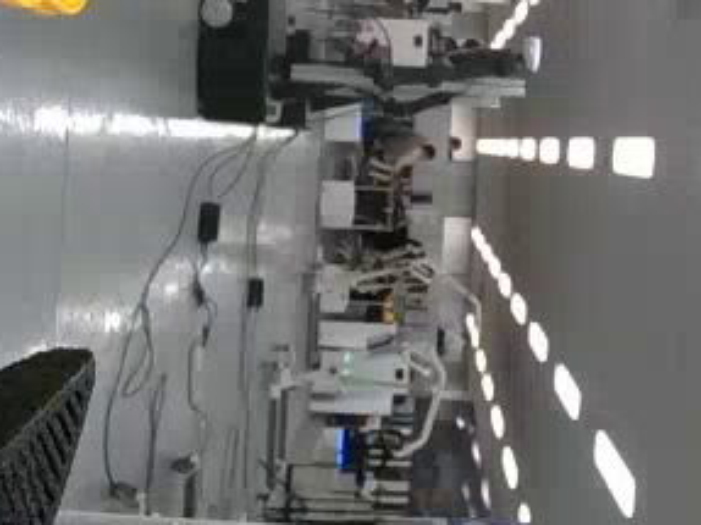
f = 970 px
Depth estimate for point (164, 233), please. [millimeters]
4203
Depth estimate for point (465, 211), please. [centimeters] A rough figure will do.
924
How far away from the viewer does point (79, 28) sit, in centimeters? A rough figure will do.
302
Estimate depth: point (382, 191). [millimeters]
8931
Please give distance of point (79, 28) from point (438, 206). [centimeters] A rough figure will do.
639
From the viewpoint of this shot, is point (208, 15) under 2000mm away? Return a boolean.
False
